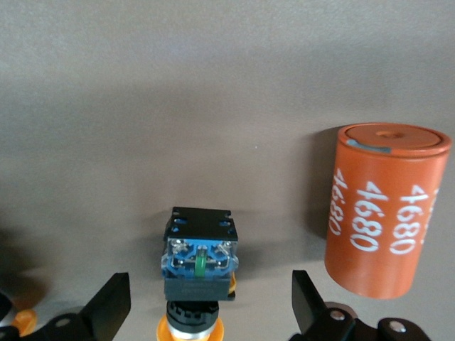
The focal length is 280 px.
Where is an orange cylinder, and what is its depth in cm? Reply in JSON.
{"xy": [391, 163], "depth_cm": 11.0}
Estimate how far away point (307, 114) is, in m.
0.138
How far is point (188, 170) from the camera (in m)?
0.142
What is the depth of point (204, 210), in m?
0.150
